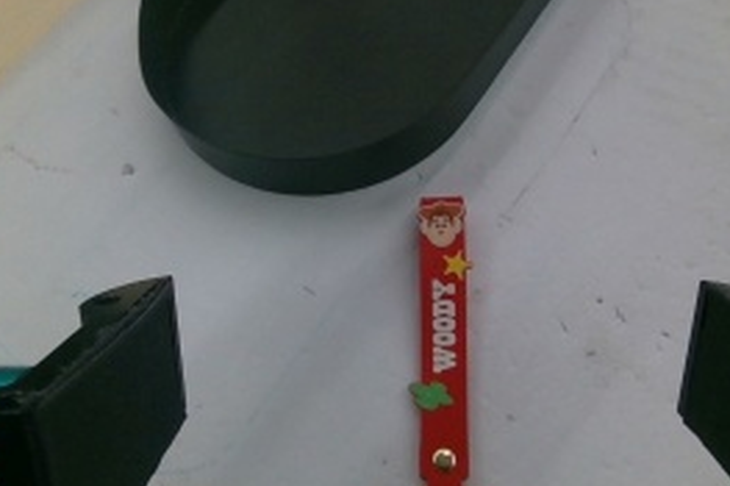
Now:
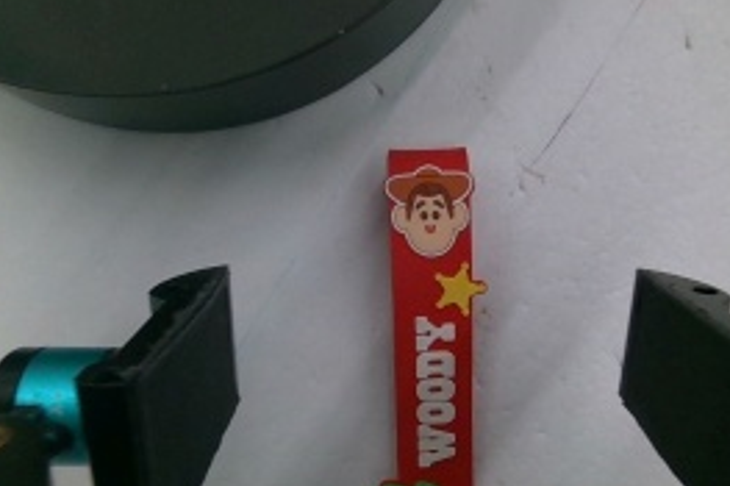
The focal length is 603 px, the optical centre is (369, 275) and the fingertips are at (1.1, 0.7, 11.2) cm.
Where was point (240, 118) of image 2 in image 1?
[337, 185]
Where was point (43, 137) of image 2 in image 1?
[231, 205]
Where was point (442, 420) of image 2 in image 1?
[448, 344]
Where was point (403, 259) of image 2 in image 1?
[425, 247]
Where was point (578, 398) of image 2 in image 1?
[538, 345]
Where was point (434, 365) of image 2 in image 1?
[442, 308]
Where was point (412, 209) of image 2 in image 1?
[431, 223]
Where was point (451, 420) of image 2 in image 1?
[453, 344]
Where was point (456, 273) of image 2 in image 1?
[455, 255]
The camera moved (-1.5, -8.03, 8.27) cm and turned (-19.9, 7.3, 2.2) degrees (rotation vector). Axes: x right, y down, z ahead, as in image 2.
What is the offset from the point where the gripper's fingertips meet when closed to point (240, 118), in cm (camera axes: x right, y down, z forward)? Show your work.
Same point in image 1: (337, 185)
Lens distortion: small
Corrected for the turn = (337, 185) rotated by (19.9, -7.3, -2.2) degrees = (241, -52)
Disparity in y = -52 - 118 = -170 px
Pixels from centre = -52 - 275 = -327 px
Depth = (focal length × move down - pixels from centre × move ahead) / disparity = (603 × (-8.03) - (-327) × 8.27) / (-170) = (-4842.09 - (-2704.29)) / (-170) = -2137.8 / (-170) = 12.6 cm
Right of the camera = (x - centre x) × depth / focal length = (240 - 369) × 12.6 / 603 = -2.7 cm
Down from the camera = (y - centre y) × depth / focal length = (118 - 275) × 12.6 / 603 = -3.3 cm
From the fingertips = (right, down, depth) - fingertips = (-2.7, -3.3, 12.6) - (1.1, 0.7, 11.2) = (-3.8, -4.0, 1.4) cm
Between the fingers? no
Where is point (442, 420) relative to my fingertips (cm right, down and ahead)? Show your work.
Same point in image 1: (448, 344)
Lens distortion: small
Corrected for the turn = (448, 344) rotated by (19.9, -7.3, -2.2) degrees = (369, 130)
Disparity in y = 130 - 420 = -290 px
Pixels from centre = 130 - 275 = -145 px
Depth = (focal length × move down - pixels from centre × move ahead) / disparity = (603 × (-8.03) - (-145) × 8.27) / (-290) = (-4842.09 - (-1199.15)) / (-290) = -3642.94 / (-290) = 12.6 cm
Right of the camera = (x - centre x) × depth / focal length = (442 - 369) × 12.6 / 603 = 1.5 cm
Down from the camera = (y - centre y) × depth / focal length = (420 - 275) × 12.6 / 603 = 3.0 cm
From the fingertips = (right, down, depth) - fingertips = (1.5, 3.0, 12.6) - (1.1, 0.7, 11.2) = (0.4, 2.3, 1.4) cm
Between the fingers? no
